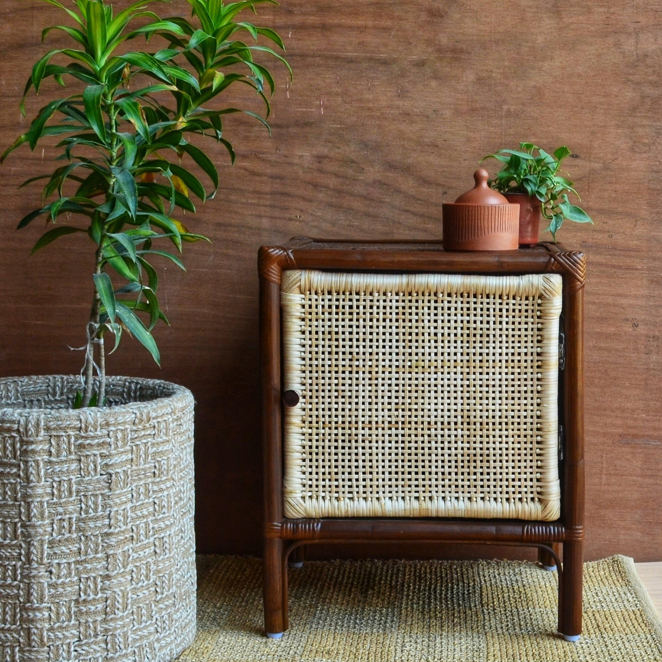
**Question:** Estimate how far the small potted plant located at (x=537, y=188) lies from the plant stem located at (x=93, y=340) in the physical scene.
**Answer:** 2 feet

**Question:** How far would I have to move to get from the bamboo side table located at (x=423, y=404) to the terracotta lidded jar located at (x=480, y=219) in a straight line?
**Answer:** 1 foot

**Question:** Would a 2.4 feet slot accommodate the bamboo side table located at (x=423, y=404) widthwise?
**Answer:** yep

